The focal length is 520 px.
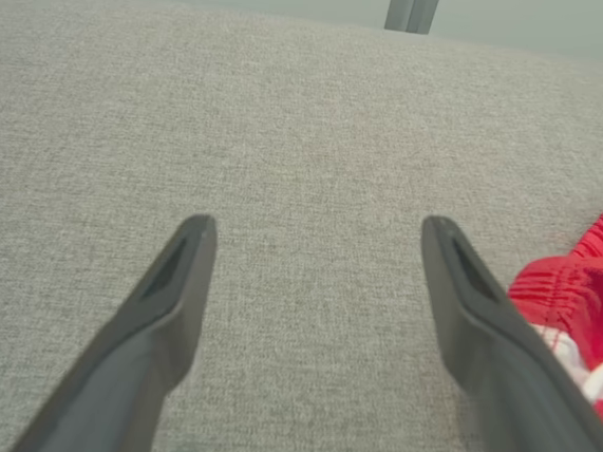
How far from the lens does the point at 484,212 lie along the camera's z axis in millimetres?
228

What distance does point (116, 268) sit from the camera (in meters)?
0.179

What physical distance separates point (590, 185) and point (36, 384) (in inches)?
9.98

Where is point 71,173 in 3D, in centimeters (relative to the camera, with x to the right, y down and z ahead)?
(-9.3, -2.1, 20.6)

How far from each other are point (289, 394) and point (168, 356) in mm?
84

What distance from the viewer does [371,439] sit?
0.501 feet

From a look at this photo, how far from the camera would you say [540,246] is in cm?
21.7

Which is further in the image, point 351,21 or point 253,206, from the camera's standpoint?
point 351,21

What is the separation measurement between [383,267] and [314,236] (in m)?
0.029

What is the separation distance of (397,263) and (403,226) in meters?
0.021

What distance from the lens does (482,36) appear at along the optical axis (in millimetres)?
675

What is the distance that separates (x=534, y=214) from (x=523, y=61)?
0.191 metres

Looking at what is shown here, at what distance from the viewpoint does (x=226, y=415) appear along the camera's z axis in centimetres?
15.1

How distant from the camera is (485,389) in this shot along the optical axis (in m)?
0.080

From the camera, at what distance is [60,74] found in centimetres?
25.6

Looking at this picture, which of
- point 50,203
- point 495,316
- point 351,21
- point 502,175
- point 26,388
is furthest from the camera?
point 351,21

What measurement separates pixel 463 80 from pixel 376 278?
18.7 centimetres

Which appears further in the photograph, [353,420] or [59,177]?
[59,177]

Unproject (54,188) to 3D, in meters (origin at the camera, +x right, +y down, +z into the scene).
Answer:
(-0.096, -0.015, 0.200)

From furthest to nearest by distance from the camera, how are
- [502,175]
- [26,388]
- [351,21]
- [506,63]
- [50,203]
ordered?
[351,21] > [506,63] > [502,175] > [50,203] > [26,388]

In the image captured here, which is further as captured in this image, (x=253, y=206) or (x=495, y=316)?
(x=253, y=206)

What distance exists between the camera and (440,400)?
164 mm

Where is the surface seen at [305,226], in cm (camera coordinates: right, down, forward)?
(0.2, 0.0, 20.5)
